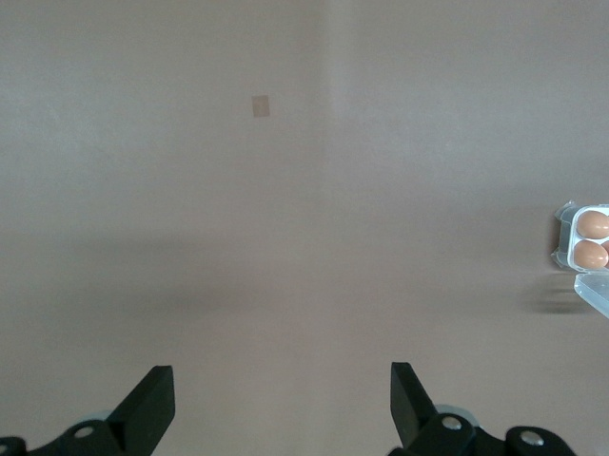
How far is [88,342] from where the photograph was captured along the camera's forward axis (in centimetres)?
57.7

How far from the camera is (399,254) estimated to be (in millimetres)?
573

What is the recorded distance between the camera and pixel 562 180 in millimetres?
565

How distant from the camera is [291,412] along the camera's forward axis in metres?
0.609

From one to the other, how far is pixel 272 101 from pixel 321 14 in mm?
137

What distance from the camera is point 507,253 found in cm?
58.0

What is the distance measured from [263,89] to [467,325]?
1.595 feet

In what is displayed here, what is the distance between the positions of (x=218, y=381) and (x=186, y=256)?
8.32 inches

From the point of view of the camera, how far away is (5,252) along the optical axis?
1.801ft

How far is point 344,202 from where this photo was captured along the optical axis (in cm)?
55.7

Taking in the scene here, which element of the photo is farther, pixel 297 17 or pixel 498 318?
pixel 498 318

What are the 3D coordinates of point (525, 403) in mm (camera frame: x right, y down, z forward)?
(372, 292, 623)

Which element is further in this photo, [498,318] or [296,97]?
[498,318]

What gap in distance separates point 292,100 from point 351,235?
0.217 m

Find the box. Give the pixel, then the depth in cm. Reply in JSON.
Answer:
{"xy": [585, 242], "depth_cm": 54.6}

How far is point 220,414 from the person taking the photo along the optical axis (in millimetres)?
605

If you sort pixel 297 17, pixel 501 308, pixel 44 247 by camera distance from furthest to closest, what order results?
pixel 501 308, pixel 44 247, pixel 297 17

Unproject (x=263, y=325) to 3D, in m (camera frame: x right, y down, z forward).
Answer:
(-0.070, 0.148, 0.583)
